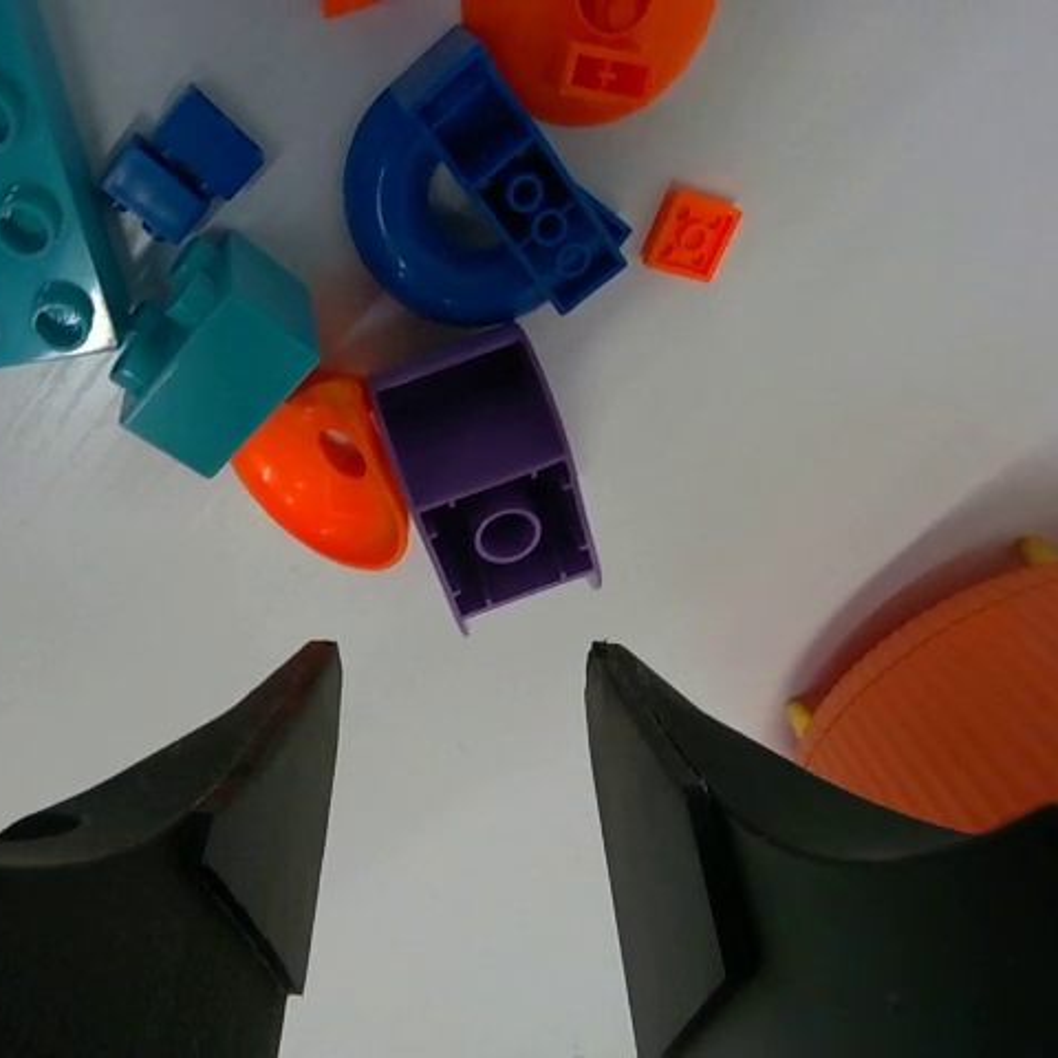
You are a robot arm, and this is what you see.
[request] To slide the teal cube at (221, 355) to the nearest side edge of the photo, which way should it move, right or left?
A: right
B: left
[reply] B: left
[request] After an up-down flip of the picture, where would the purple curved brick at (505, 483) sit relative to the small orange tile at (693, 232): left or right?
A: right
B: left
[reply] B: left
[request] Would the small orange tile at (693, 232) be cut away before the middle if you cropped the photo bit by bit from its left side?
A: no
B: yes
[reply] A: no
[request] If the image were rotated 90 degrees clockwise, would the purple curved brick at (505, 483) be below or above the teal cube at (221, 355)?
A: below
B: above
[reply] A: below
